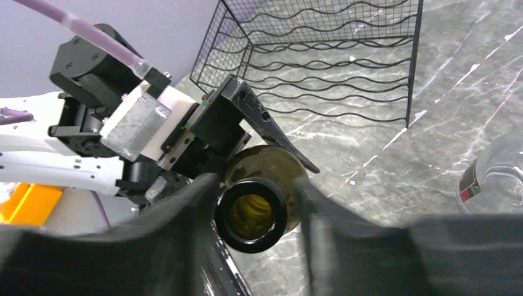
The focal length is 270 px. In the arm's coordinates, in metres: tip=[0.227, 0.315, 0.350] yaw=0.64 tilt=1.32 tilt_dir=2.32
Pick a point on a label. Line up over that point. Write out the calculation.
Label: pixel (469, 185)
Going straight down, the gripper lands at: (340, 239)
Error right in the image ≈ 0.171 m
Error up in the image ≈ 0.049 m
Image right, in the arm's axes = (cos(yaw), sin(yaw)) = (cos(0.64), sin(0.64)) = (0.802, 0.597)
Image up, in the arm's axes = (-sin(yaw), cos(yaw)) = (-0.597, 0.802)
Move = error right * image right + error up * image up = 0.171 * (0.802, 0.597) + 0.049 * (-0.597, 0.802) = (0.108, 0.141) m
Goal = tip + move = (0.227, 0.315) + (0.108, 0.141) = (0.335, 0.456) m
Length of the move = sqrt(0.108^2 + 0.141^2) = 0.178 m
Lined up to begin with (within 0.02 m)? 0.178 >= 0.02, so no
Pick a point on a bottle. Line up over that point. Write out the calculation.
Bottle: pixel (255, 214)
Going straight down, the gripper lands at: (340, 239)
Error right in the image ≈ 0.006 m (measured parallel to the ground, though from here the point appears left of the landing spot)
Error up in the image ≈ -0.022 m (measured parallel to the ground, though from here the point appears above the landing spot)
Image right, in the arm's axes = (cos(yaw), sin(yaw)) = (cos(0.64), sin(0.64)) = (0.802, 0.597)
Image up, in the arm's axes = (-sin(yaw), cos(yaw)) = (-0.597, 0.802)
Move = error right * image right + error up * image up = 0.006 * (0.802, 0.597) + (-0.022) * (-0.597, 0.802) = (0.018, -0.014) m
Goal = tip + move = (0.227, 0.315) + (0.018, -0.014) = (0.245, 0.301) m
Length of the move = sqrt(0.018^2 + (-0.014)^2) = 0.023 m
Lined up to begin with (within 0.02 m)? 0.023 >= 0.02, so no
